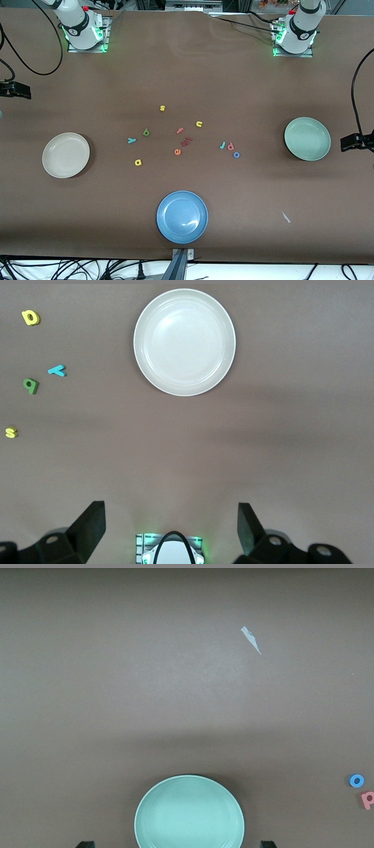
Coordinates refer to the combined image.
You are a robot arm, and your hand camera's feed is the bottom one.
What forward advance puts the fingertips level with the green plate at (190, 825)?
approx. 343 mm
